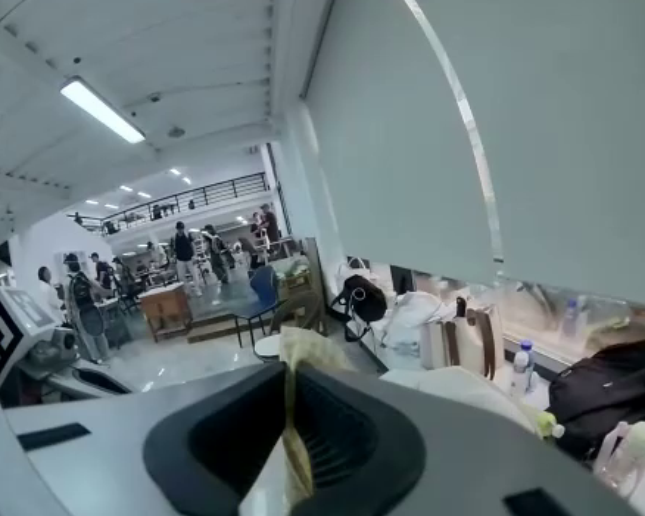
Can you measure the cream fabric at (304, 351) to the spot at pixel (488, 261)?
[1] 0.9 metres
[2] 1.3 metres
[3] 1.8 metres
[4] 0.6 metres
[1]
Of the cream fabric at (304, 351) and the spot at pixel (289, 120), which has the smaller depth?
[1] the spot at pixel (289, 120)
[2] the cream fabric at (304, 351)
[2]
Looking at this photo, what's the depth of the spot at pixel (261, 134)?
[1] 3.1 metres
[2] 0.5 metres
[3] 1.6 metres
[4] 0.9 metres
[1]
